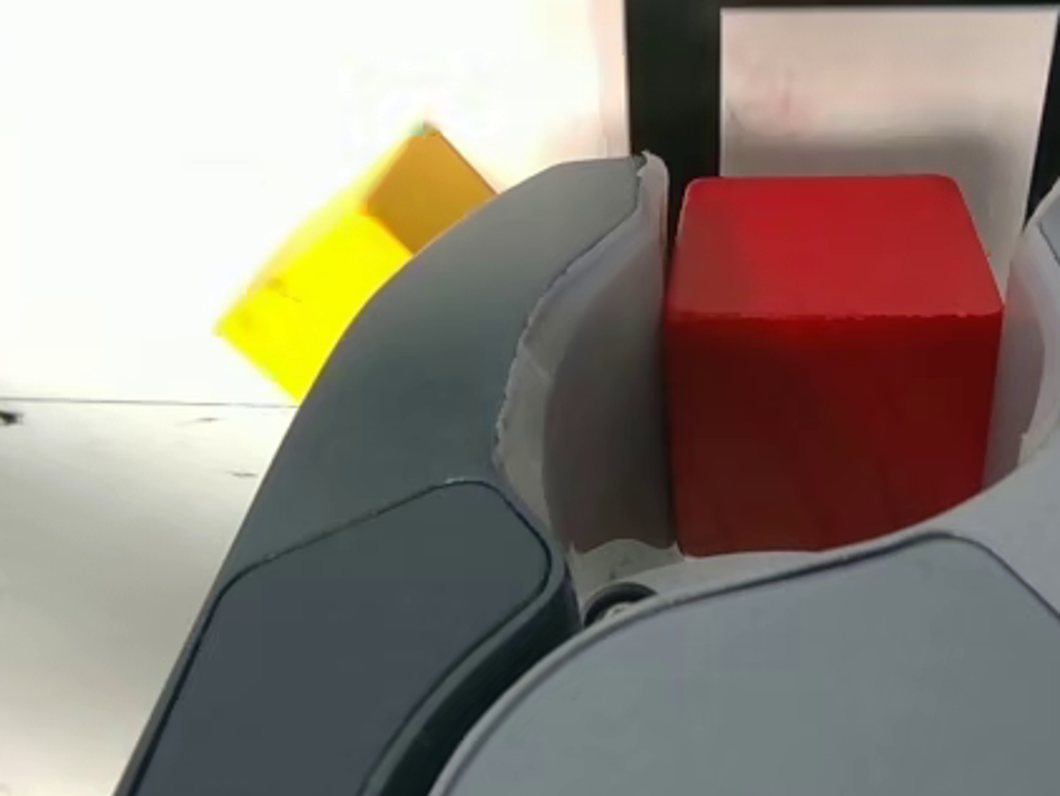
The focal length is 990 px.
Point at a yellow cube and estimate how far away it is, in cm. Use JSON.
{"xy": [343, 255], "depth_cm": 16.4}
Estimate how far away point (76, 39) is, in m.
0.191
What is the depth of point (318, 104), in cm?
19.5
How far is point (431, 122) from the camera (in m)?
0.195
